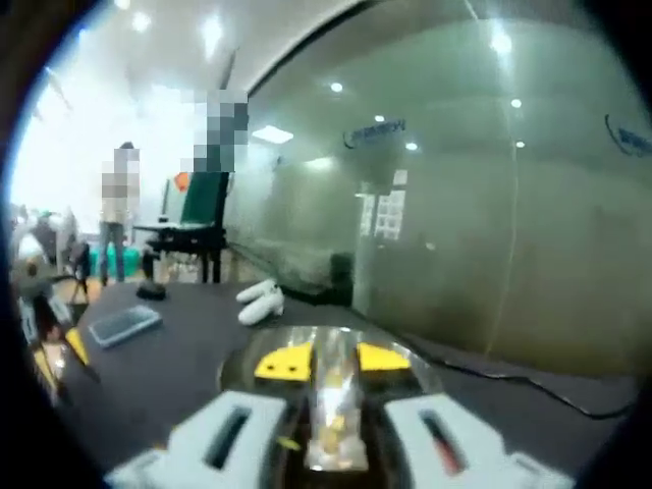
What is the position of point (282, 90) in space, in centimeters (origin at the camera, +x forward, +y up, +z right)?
(108.6, 101.4, -34.3)

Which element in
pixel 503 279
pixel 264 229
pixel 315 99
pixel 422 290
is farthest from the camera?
pixel 264 229

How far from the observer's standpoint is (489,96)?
0.297 metres

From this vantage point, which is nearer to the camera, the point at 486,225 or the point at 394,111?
the point at 486,225

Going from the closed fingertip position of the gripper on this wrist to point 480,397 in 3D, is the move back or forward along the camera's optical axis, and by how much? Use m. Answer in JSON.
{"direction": "forward", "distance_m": 0.077}

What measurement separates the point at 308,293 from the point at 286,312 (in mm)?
113

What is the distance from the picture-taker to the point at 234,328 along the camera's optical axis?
37.7cm

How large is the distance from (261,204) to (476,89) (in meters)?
1.106

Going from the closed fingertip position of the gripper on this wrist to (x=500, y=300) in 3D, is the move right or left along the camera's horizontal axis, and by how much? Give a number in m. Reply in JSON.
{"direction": "right", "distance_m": 0.309}

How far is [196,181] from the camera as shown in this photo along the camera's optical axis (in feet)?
1.968

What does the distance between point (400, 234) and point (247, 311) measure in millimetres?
397

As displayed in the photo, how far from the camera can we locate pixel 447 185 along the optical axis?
0.411 meters

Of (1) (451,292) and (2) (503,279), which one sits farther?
(1) (451,292)

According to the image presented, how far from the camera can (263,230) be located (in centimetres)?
109.1

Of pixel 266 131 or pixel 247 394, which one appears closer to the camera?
pixel 247 394

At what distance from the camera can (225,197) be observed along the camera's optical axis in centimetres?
76.8

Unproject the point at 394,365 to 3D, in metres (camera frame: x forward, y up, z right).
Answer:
(0.086, -0.055, 0.027)

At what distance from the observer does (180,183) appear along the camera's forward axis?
2840 millimetres

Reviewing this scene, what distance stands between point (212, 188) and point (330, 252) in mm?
529

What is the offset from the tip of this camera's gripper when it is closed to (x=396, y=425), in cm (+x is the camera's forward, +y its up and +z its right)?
(-8.3, 0.2, 0.7)

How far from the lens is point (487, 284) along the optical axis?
0.340 metres

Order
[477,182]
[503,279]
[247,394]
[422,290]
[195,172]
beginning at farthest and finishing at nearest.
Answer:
[195,172]
[422,290]
[477,182]
[503,279]
[247,394]

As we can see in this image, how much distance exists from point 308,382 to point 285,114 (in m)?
1.239

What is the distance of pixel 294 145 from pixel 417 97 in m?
0.615

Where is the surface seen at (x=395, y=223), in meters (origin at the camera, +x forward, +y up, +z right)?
(0.519, 0.057, 0.150)

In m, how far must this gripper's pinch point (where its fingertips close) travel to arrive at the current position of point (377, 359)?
0.036

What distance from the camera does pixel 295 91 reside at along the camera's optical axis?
0.951 meters
